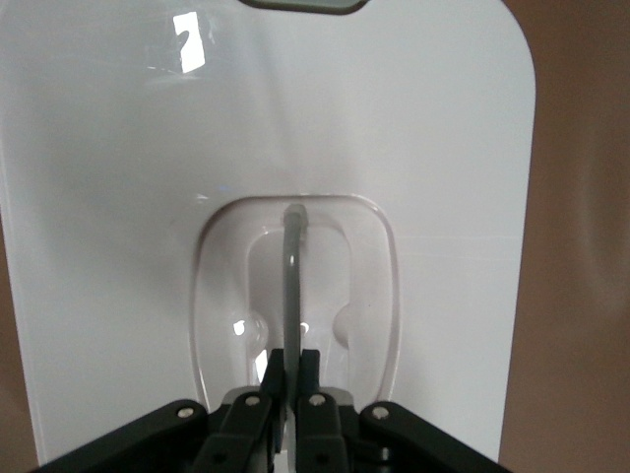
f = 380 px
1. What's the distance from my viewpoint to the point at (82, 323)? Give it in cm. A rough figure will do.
Approximately 21 cm.
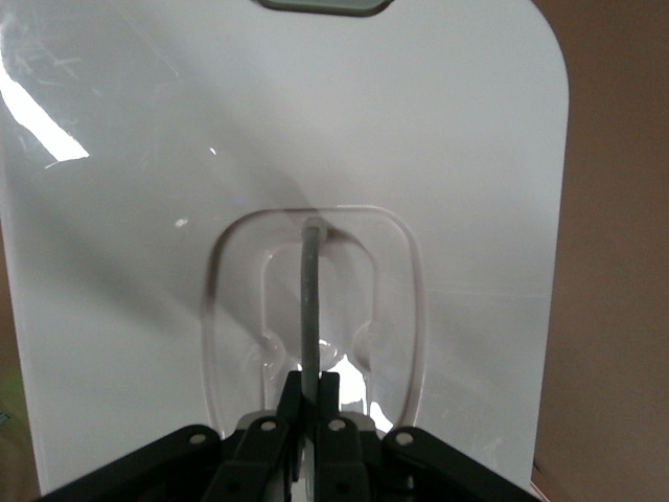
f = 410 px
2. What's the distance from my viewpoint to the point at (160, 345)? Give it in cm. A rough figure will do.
Approximately 19 cm.
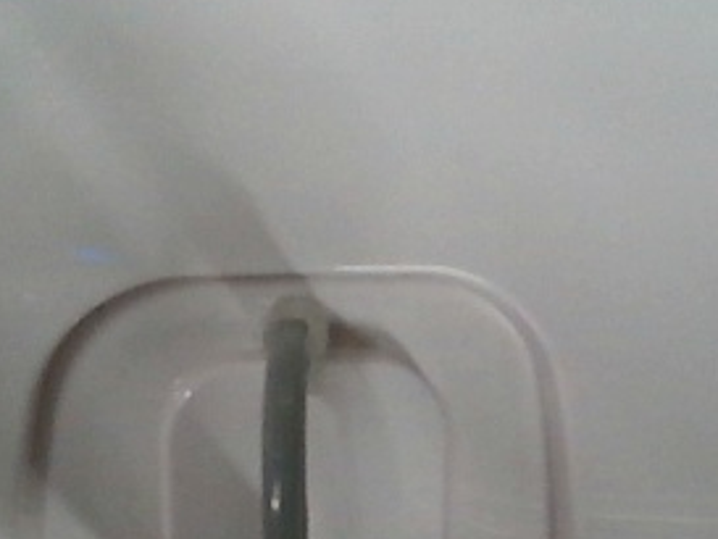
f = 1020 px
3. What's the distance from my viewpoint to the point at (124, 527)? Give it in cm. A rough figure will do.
Approximately 19 cm.
